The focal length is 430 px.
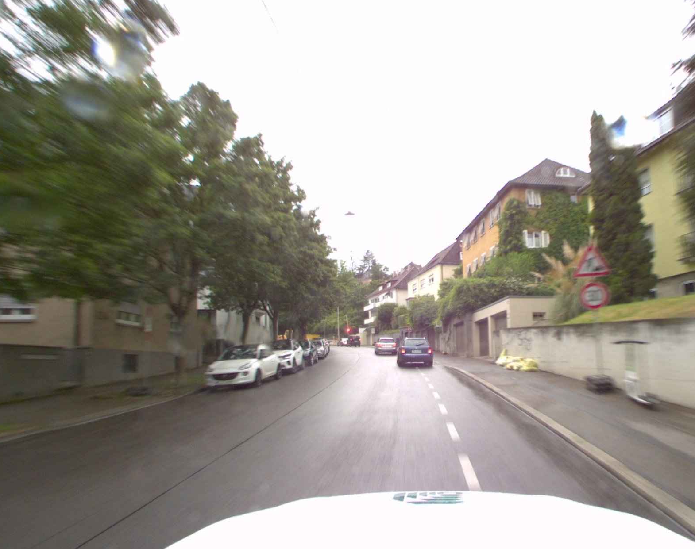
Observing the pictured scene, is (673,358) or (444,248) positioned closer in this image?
(673,358)

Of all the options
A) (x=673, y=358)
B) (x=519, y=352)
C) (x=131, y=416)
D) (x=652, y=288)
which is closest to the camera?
(x=673, y=358)

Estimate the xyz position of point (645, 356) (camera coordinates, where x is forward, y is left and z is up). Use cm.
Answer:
(732, -576, -153)

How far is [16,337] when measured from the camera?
17.3 meters

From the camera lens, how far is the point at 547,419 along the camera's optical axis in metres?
6.25

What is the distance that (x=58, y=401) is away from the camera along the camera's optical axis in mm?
13584

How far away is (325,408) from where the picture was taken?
28.5 ft

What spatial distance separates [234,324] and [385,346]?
453 inches

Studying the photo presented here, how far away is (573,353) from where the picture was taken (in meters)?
10.8

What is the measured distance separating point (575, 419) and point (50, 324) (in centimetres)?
1796

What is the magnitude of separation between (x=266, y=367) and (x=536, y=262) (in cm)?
2367

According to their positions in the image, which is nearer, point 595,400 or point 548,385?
point 595,400

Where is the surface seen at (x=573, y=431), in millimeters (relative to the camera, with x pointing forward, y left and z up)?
(5370, -3159, -2149)

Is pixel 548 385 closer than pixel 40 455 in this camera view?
No

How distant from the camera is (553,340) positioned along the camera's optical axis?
12389 mm

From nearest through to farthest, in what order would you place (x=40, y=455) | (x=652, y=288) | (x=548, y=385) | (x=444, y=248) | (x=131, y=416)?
(x=40, y=455), (x=548, y=385), (x=131, y=416), (x=652, y=288), (x=444, y=248)

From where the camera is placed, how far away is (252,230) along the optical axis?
15172 millimetres

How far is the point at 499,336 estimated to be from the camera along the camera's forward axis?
19.7 metres

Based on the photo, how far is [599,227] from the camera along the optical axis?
18.1 meters

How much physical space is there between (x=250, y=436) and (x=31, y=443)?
443cm

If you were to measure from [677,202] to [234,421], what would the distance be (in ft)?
27.3

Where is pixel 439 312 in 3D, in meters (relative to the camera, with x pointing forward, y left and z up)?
(36.30, -8.13, -3.26)

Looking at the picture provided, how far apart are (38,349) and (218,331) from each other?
1784 centimetres
